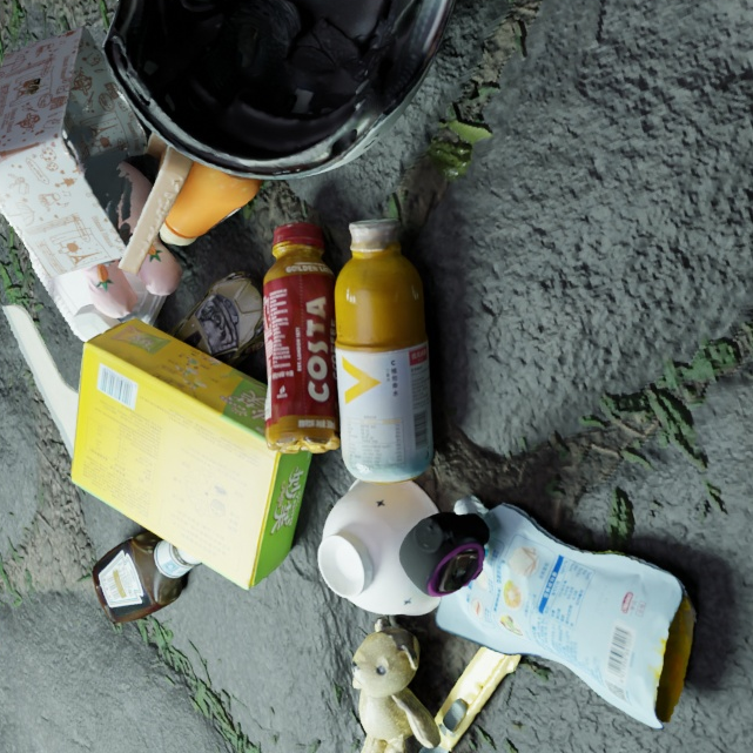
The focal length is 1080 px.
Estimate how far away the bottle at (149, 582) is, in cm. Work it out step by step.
Edges: (108, 617), (195, 563)
Actual size: about 10.4 cm
Size in the image = sqrt((195 - 108)^2 + (617 - 563)^2) = 102 px
Distance from the camera = focal length * actual size / size in the image = 1080 * 10.4 / 102 = 110.1 cm
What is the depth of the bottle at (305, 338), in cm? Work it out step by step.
Edges: (296, 221), (302, 451)
Actual size: about 17.8 cm
Size in the image = sqrt((302 - 296)^2 + (451 - 221)^2) = 230 px
Distance from the camera = focal length * actual size / size in the image = 1080 * 17.8 / 230 = 83.6 cm
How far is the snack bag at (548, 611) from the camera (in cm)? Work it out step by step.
Edges: (454, 513), (693, 625)
Actual size: about 17.9 cm
Size in the image = sqrt((693 - 454)^2 + (625 - 513)^2) = 264 px
Distance from the camera = focal length * actual size / size in the image = 1080 * 17.9 / 264 = 73.2 cm
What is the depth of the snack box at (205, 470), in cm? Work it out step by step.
Edges: (78, 387), (300, 512)
Actual size: about 22.1 cm
Size in the image = sqrt((300 - 78)^2 + (512 - 387)^2) = 255 px
Distance from the camera = focal length * actual size / size in the image = 1080 * 22.1 / 255 = 93.6 cm
